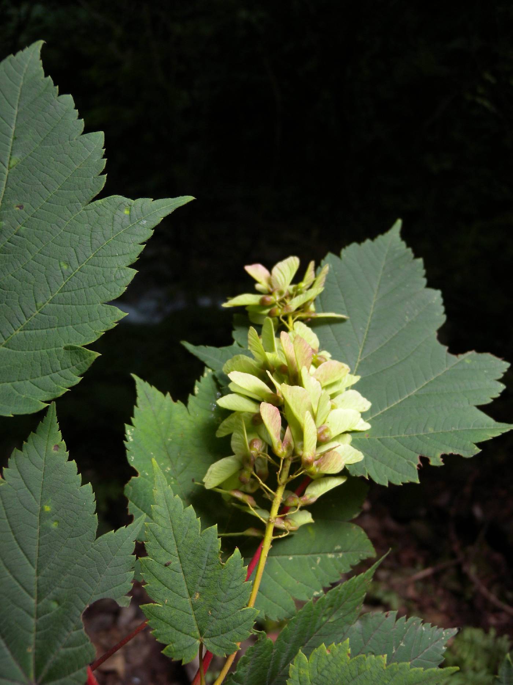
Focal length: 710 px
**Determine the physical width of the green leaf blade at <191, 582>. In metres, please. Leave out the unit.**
0.035

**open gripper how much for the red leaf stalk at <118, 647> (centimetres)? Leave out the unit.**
0.2

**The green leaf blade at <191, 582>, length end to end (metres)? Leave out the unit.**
0.065

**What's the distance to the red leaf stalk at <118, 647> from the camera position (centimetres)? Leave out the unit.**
24.4

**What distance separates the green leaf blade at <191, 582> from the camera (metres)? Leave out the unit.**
0.229

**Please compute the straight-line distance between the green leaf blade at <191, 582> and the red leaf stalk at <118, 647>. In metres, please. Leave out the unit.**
0.041

